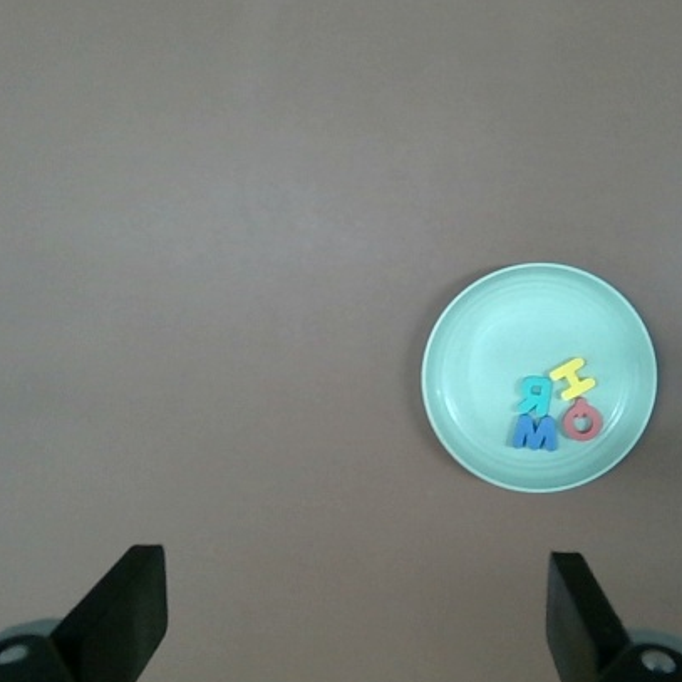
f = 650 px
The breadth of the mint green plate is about 202 millimetres.
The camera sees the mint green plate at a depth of 578 millimetres.
